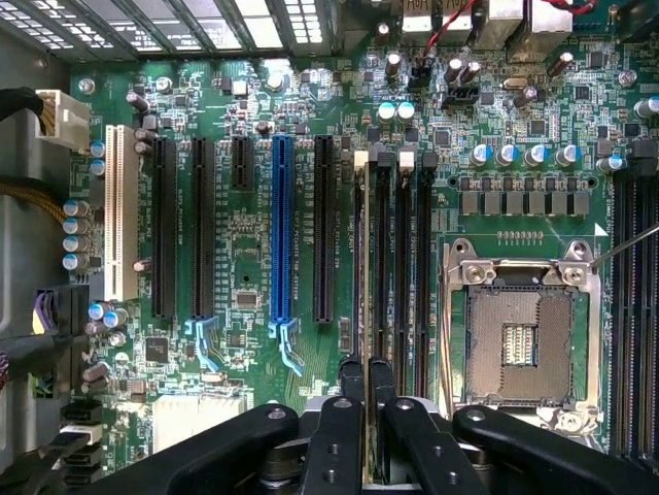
[request] How much is the width of the empty processor socket at pixel <520, 340> (millimeters)?
[reply] 49 mm
